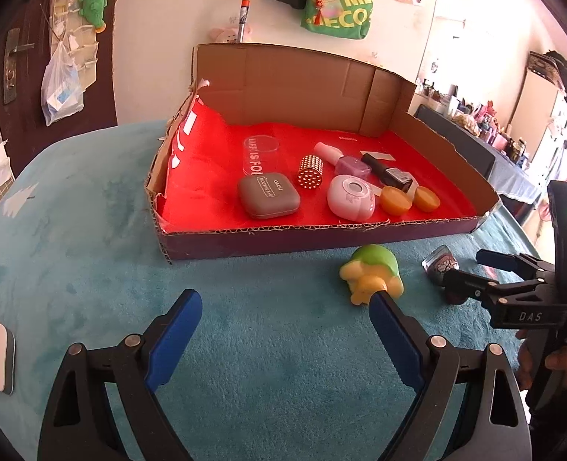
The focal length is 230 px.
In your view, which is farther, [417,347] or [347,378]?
[347,378]

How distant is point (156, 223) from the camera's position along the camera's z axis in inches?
4.66

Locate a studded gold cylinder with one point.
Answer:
(311, 173)

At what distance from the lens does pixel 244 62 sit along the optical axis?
259mm

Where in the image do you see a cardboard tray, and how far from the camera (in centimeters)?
[316,240], 15.8 centimeters

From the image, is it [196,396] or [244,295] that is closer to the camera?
[196,396]

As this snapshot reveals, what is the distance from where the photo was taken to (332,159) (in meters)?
0.267

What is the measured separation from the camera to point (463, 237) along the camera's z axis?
0.759 feet

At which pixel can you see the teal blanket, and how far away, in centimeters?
(100,234), 15.4 centimeters

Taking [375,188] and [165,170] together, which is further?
[375,188]

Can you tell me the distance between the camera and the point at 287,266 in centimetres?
16.7

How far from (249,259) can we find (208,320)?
55mm

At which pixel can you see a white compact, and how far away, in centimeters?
[351, 198], 19.4 centimeters

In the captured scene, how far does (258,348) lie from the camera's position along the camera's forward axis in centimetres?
12.1

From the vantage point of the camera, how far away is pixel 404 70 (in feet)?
3.192

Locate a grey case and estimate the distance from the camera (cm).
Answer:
(269, 196), 18.6 cm

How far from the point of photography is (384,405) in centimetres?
10.0

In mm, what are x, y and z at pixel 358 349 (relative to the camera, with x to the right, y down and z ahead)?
(48, 76, 128)

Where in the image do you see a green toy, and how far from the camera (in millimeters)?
[372, 272], 139 millimeters

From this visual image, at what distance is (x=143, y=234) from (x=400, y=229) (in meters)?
0.208

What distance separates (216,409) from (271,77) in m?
0.376

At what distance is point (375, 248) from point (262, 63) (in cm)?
29.3

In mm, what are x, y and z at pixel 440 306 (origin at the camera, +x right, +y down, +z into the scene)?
(135, 66, 156)
